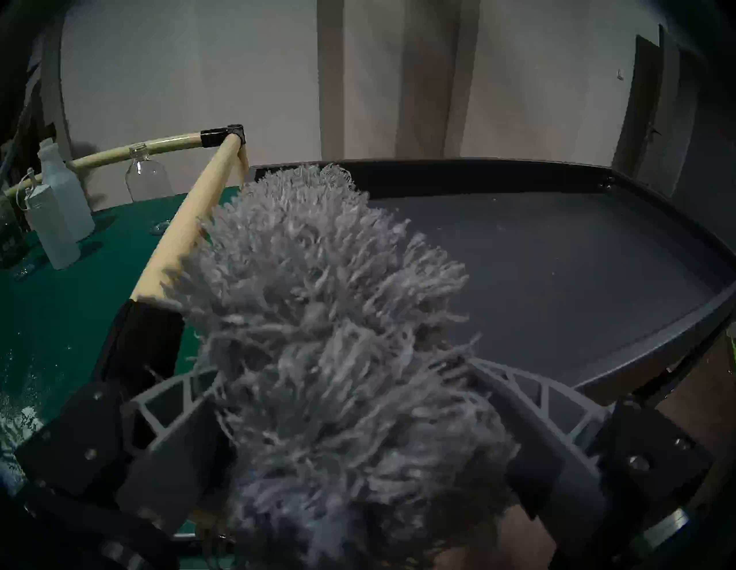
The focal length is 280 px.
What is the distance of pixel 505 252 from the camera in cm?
31.7

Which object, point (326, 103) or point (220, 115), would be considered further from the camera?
point (326, 103)

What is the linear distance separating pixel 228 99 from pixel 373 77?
74.8 cm

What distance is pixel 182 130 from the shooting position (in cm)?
123.1

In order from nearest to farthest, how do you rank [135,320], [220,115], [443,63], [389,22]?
[135,320]
[220,115]
[389,22]
[443,63]

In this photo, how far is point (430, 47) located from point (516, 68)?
483mm

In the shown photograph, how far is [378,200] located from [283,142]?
108.8 centimetres

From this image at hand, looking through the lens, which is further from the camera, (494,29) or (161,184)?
(494,29)

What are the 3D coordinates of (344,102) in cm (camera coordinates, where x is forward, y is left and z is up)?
(140.1, 10.1, 96.0)

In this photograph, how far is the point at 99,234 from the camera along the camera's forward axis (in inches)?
16.45

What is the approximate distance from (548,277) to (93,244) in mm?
663

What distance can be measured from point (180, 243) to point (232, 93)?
1.289m

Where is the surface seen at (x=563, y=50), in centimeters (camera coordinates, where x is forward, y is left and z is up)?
(128.3, -118.7, 139.1)

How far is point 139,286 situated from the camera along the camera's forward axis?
129 millimetres

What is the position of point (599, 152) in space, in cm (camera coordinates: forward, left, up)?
(206.3, -204.4, 114.7)

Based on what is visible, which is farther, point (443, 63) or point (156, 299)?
point (443, 63)

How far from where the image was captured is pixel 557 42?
124.7cm

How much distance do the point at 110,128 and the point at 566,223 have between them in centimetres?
183.7

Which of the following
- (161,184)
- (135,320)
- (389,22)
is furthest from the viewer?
(389,22)

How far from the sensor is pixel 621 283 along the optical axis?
0.912 ft

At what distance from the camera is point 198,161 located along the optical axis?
4.392 ft

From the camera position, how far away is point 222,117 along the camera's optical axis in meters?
1.124

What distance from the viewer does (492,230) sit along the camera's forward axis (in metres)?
0.355
